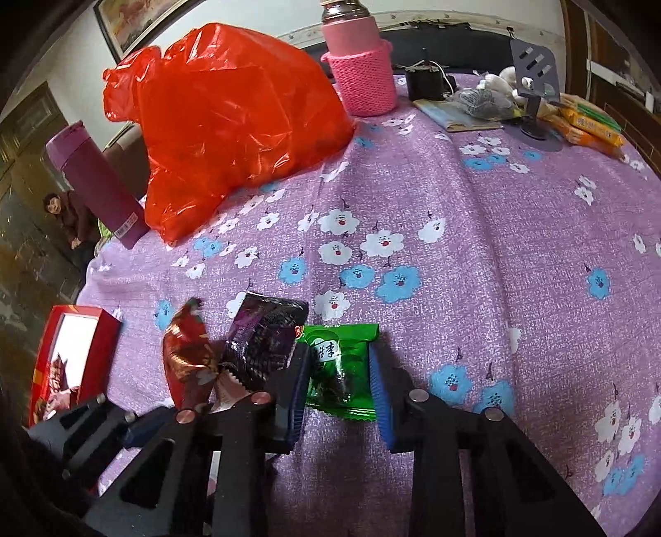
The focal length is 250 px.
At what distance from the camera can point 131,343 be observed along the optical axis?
174mm

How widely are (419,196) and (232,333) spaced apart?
0.512ft

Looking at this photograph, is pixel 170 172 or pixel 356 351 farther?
pixel 170 172

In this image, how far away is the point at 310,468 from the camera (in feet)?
0.325

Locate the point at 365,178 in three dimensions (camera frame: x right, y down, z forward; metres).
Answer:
(0.023, -0.086, 0.195)

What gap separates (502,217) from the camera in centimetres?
14.3

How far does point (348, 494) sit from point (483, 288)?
0.119m

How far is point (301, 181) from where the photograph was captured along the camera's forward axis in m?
0.216

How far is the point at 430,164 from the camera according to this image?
18.4 centimetres

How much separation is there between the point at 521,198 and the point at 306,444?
213 mm

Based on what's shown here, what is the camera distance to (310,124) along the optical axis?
201 millimetres

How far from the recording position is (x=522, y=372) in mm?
95

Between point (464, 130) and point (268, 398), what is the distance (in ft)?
0.965

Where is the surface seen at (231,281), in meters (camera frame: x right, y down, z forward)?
(-0.078, -0.002, 0.176)

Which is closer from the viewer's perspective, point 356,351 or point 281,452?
point 281,452

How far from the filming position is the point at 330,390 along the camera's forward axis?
0.350 ft

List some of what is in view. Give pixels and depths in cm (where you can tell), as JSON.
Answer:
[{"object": "pink-sleeved flask", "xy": [360, 70], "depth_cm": 22.2}, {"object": "red box", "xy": [70, 355]}, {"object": "orange-red plastic bag", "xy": [231, 124], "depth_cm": 19.0}, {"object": "purple flowered tablecloth", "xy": [455, 198], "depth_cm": 14.6}, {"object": "purple bottle", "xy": [95, 186]}, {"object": "green packet", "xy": [341, 368], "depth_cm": 10.9}]
